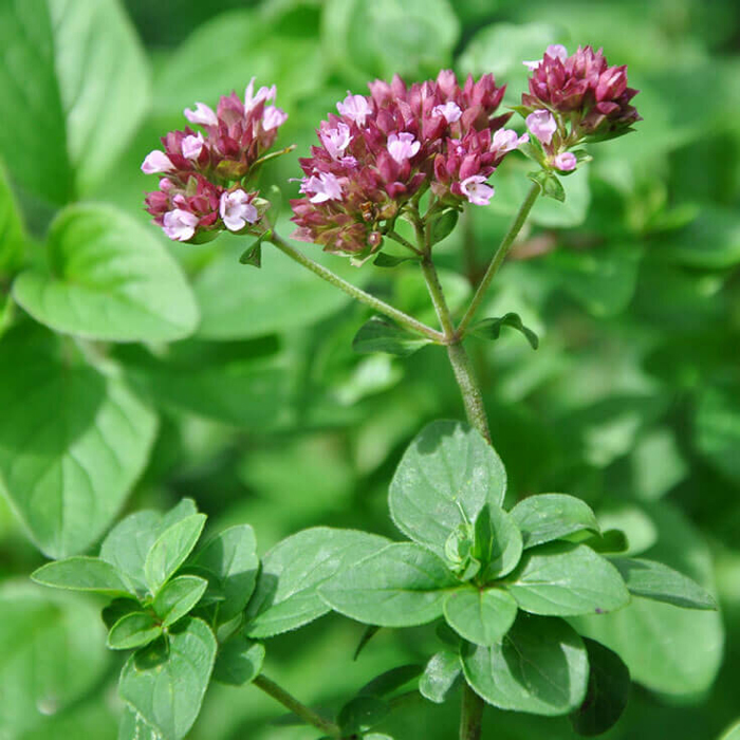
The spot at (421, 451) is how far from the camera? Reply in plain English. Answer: The estimated depth of the spot at (421, 451) from the camera is 16.1 cm.
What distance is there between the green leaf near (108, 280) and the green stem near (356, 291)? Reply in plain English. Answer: The vector from the green leaf near (108, 280) to the green stem near (356, 291) has a length of 6.1 cm.
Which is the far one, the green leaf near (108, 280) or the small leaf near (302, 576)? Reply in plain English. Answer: Of the green leaf near (108, 280) and the small leaf near (302, 576), the one with the larger depth is the green leaf.
